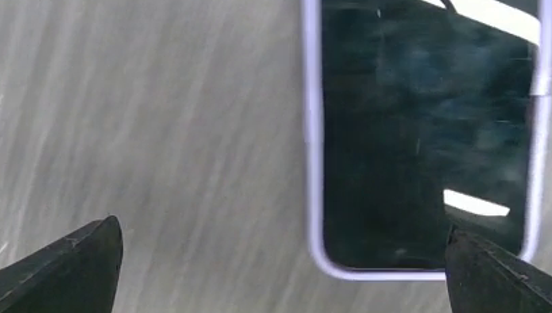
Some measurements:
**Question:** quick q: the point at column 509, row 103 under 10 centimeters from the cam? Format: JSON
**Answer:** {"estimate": false}

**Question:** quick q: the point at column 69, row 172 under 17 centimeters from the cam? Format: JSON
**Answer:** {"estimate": false}

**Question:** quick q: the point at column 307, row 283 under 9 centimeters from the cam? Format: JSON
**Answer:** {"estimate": false}

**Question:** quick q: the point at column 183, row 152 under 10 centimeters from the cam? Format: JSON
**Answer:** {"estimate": false}

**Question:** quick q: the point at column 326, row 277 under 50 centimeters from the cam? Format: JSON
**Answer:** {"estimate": true}

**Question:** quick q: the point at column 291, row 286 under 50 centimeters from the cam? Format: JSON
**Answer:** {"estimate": true}

